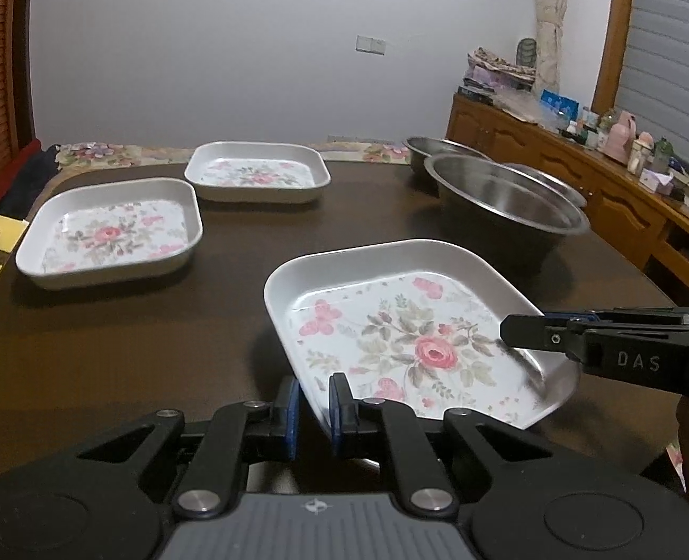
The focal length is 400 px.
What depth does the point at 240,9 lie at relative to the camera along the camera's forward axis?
1642 millimetres

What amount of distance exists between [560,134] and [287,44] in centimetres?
147.1

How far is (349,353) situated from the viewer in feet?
0.653

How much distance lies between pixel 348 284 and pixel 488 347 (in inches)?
3.64

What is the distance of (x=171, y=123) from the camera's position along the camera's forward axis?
188.2 cm

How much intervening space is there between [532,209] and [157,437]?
17.08 inches

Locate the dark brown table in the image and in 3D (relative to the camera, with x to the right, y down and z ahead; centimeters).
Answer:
(130, 350), at (-12.3, 4.0, 20.1)

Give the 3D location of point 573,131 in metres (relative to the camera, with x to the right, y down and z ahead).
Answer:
(1.141, -0.736, 1.616)

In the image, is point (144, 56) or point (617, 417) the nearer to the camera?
point (617, 417)

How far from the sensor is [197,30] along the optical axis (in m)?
1.637

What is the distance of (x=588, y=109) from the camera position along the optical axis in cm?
167.8

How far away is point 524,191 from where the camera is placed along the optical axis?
0.418 meters

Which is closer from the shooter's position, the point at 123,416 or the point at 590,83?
the point at 123,416

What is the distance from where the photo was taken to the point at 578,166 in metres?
1.415

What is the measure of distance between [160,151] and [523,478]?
146.9 centimetres

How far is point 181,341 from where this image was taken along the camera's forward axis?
0.705 ft

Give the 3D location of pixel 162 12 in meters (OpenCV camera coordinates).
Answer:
(-0.893, -1.384, 1.515)

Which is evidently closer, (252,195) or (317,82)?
(252,195)
